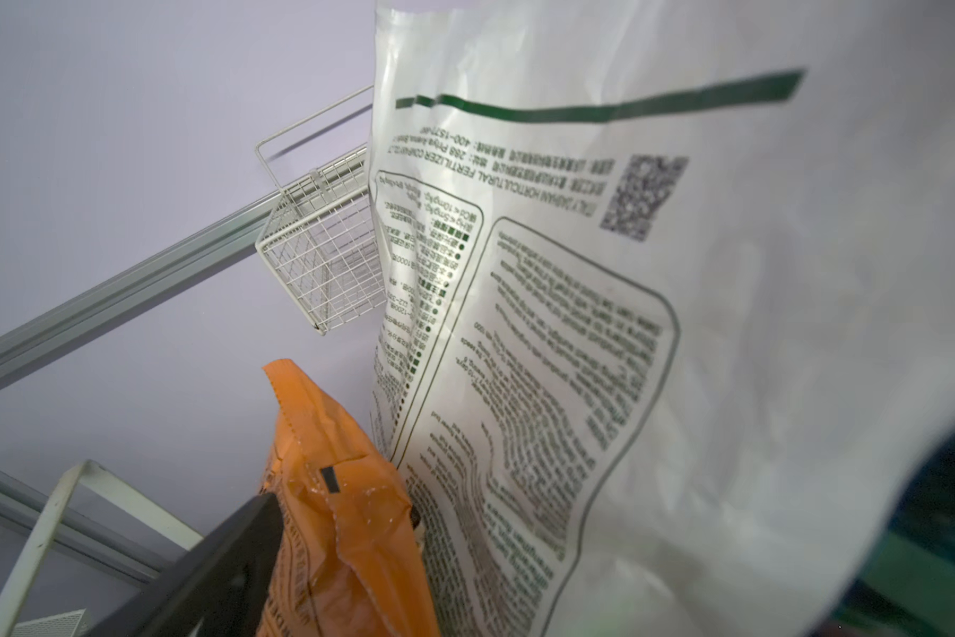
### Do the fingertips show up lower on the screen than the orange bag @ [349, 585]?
no

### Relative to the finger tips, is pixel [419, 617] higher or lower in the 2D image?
lower

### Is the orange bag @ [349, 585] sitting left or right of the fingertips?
left

